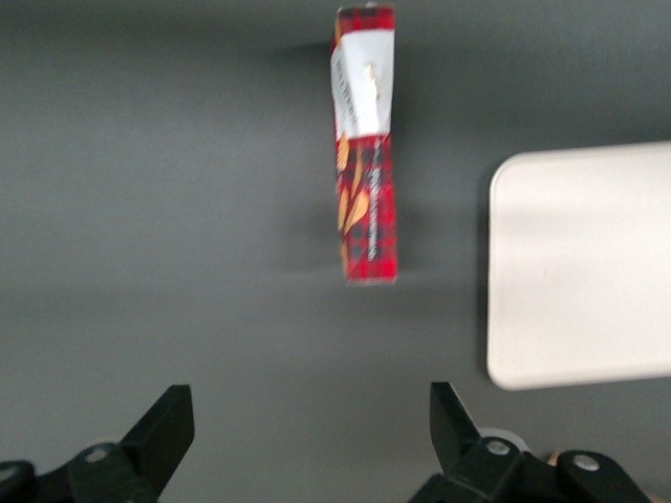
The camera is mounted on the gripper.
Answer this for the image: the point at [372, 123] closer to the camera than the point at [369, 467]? yes
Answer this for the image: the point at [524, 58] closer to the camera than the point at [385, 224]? no
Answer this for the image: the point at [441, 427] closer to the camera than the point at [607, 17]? yes
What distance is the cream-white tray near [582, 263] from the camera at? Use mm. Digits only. 447
